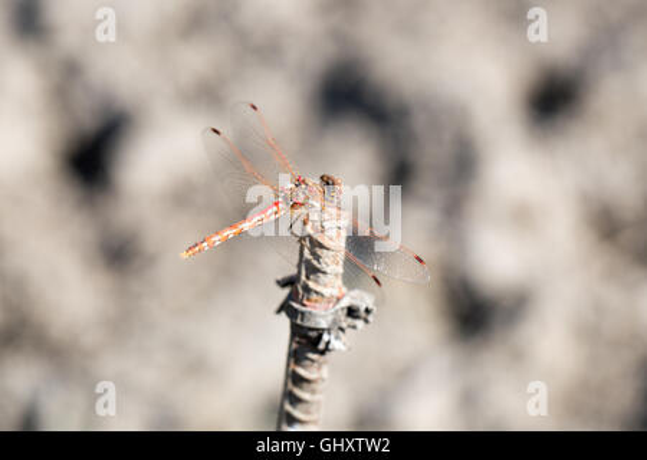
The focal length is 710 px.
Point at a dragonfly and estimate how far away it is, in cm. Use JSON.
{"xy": [291, 200], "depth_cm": 15.0}
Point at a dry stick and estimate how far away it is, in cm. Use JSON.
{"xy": [318, 316], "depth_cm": 14.2}
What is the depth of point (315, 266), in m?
0.141
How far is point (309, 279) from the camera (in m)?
0.142
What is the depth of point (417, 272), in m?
0.147
